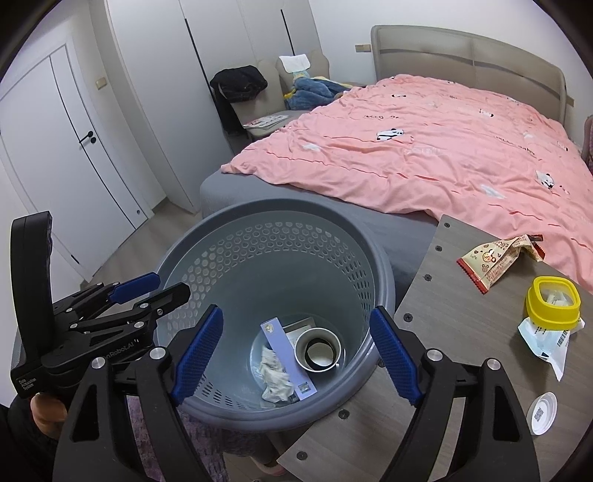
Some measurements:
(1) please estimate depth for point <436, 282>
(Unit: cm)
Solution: 18.9
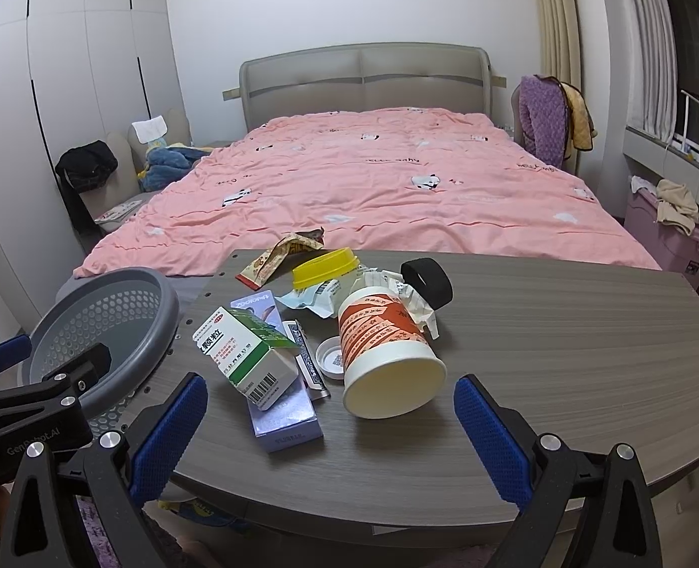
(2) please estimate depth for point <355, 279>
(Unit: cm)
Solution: 30.5
